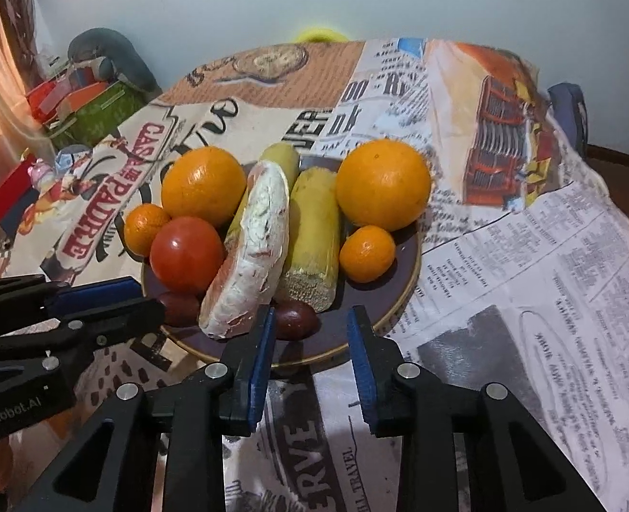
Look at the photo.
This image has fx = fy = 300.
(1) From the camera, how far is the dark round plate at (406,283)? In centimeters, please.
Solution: 15.8
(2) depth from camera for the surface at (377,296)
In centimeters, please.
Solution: 16.1
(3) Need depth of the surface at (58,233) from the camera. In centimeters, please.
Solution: 26.0
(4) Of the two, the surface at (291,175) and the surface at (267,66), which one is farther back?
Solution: surface at (267,66)
